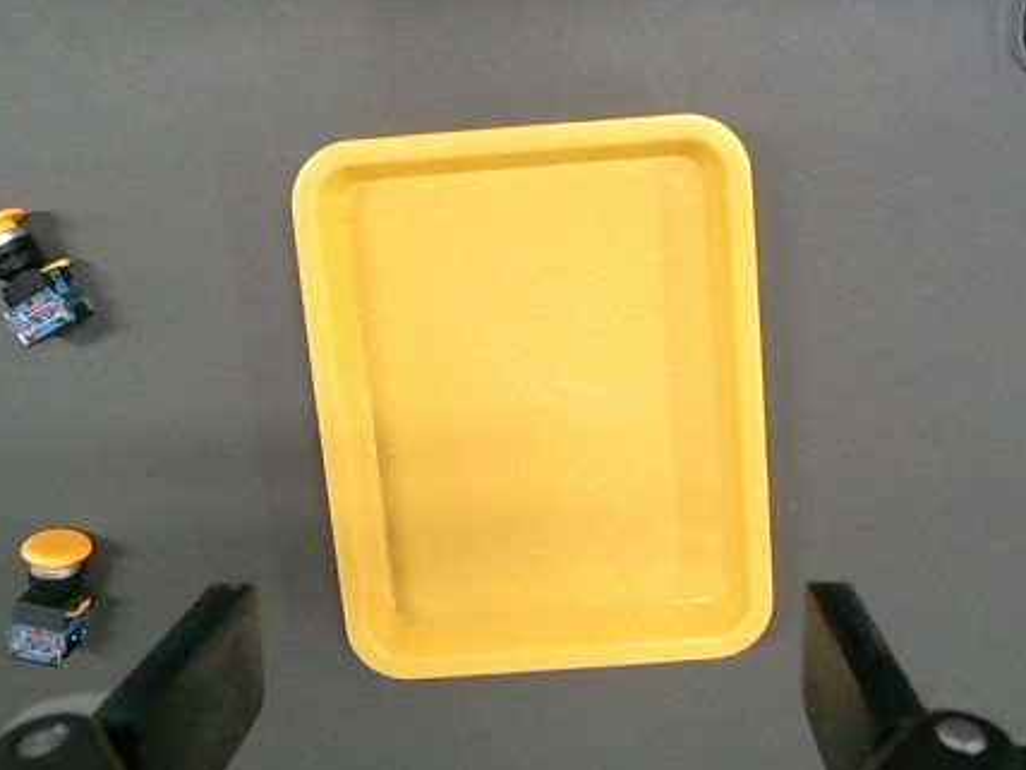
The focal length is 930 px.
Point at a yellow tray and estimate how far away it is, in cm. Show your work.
Position in the image: (533, 303)
Edge pixels: (516, 127), (556, 668)
Size in the image = sqrt((556 - 516)^2 + (668 - 127)^2) = 542 px
True size: about 33.6 cm
Depth = focal length * true size / size in the image = 930 * 33.6 / 542 = 57.7 cm
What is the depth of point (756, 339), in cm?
54.5
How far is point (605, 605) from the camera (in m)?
0.60
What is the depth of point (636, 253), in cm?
56.5
